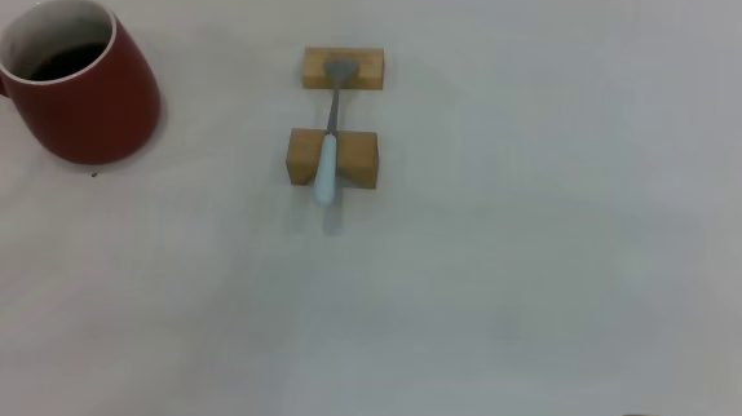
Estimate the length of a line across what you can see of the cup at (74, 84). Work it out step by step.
Real span: about 9.1 cm
Opposite edges: (24, 122), (135, 41)
Span in the image = sqrt((135 - 24)^2 + (122 - 41)^2) = 137 px
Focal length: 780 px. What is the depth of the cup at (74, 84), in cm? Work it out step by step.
Depth = focal length * real span / span in the image = 780 * 9.1 / 137 = 51.8 cm
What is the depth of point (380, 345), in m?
0.50
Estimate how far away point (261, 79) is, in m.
0.60
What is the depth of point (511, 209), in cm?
54.6
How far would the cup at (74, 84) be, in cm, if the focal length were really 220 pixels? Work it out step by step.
Depth = focal length * real span / span in the image = 220 * 9.1 / 137 = 14.6 cm
